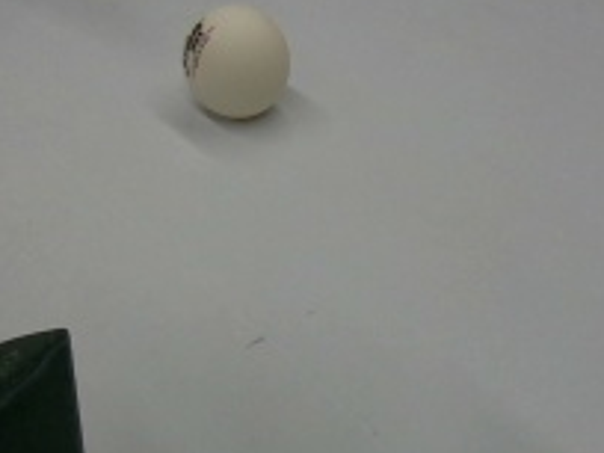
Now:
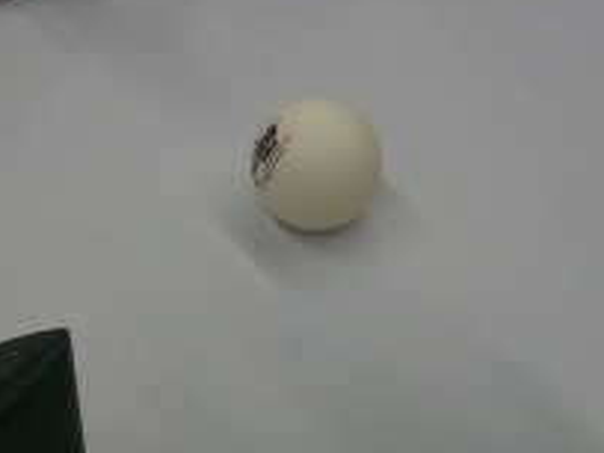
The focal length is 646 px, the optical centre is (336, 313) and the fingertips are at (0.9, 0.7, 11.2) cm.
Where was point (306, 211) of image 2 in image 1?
[228, 98]
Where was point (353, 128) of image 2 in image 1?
[265, 28]
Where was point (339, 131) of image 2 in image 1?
[253, 29]
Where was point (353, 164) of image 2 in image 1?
[266, 58]
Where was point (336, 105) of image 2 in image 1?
[250, 9]
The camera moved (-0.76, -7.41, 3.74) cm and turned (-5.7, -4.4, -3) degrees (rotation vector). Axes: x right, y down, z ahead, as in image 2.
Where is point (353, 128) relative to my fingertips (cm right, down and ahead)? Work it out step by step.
Same point in image 1: (265, 28)
Lens distortion: small
Without the rotation = (265, 28) rotated by (5.7, 4.4, 3) degrees = (330, -53)
Parallax in y = -53 - 128 = -181 px
Pixels from centre = -53 - 313 = -366 px
Depth = (focal length · move down - pixels from centre · move ahead) / parallax = (646 · (-7.41) - (-366) · 3.74) / (-181) = (-4786.86 - (-1368.84)) / (-181) = -3418.02 / (-181) = 18.9 cm
Right of the camera = (x - centre x) · depth / focal length = (353 - 336) · 18.9 / 646 = 0.5 cm
Down from the camera = (y - centre y) · depth / focal length = (128 - 313) · 18.9 / 646 = -5.4 cm
From the fingertips = (right, down, depth) - fingertips = (0.5, -5.4, 18.9) - (0.9, 0.7, 11.2) = (-0.4, -6.1, 7.7) cm
Would closing now pinch that exact spot? no
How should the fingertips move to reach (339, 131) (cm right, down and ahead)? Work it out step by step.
Same point in image 1: (253, 29)
Lens distortion: small
Without the rotation = (253, 29) rotated by (5.7, 4.4, 3) degrees = (317, -52)
Parallax in y = -52 - 131 = -183 px
Pixels from centre = -52 - 313 = -365 px
Depth = (focal length · move down - pixels from centre · move ahead) / parallax = (646 · (-7.41) - (-365) · 3.74) / (-183) = (-4786.86 - (-1365.1)) / (-183) = -3421.76 / (-183) = 18.7 cm
Right of the camera = (x - centre x) · depth / focal length = (339 - 336) · 18.7 / 646 = 0.1 cm
Down from the camera = (y - centre y) · depth / focal length = (131 - 313) · 18.7 / 646 = -5.3 cm
From the fingertips = (right, down, depth) - fingertips = (0.1, -5.3, 18.7) - (0.9, 0.7, 11.2) = (-0.8, -6.0, 7.5) cm
Would closing now pinch that exact spot? no
